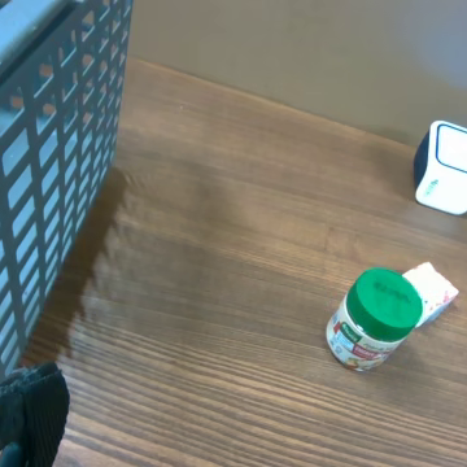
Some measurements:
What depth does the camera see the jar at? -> Approx. 360 millimetres.
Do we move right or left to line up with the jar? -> Right.
